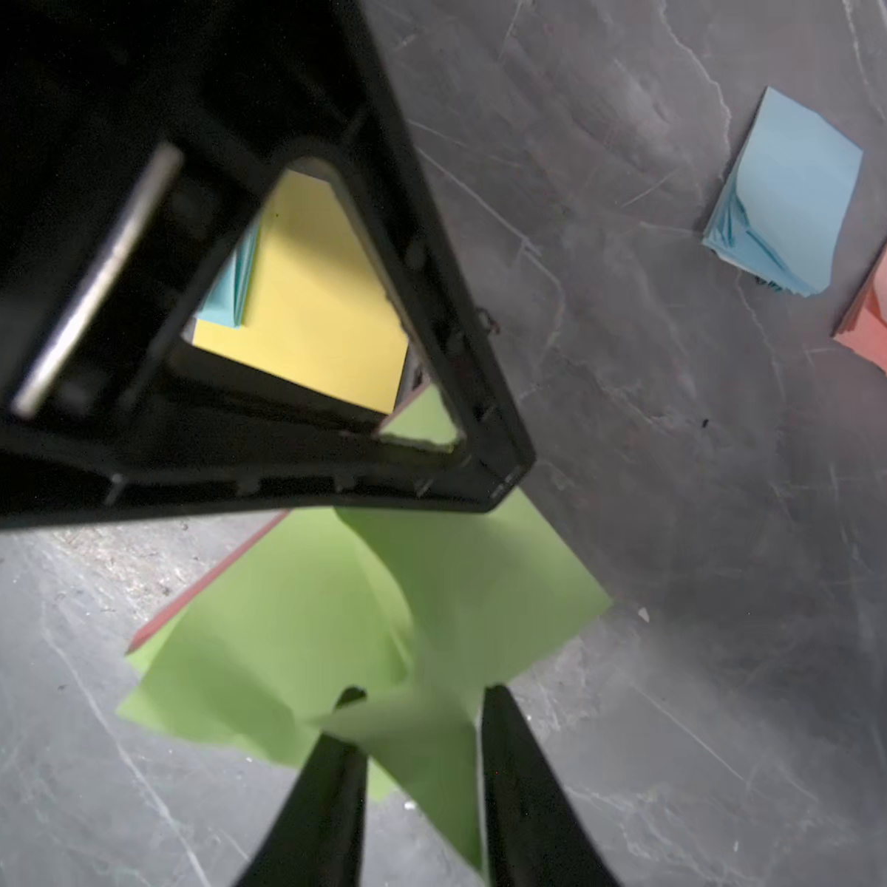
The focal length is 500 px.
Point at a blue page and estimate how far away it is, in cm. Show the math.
Pixel: (776, 219)
Edges: (733, 168), (844, 217)
Apparent size = √((844 - 733)² + (217 - 168)²) = 121 px
Physical size ≈ 5.2 cm
Depth = focal length · physical size / apparent size = 500 · 5.2 / 121 = 21.5 cm
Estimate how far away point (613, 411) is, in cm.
20.2
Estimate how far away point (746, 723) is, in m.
0.207
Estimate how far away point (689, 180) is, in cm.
20.7
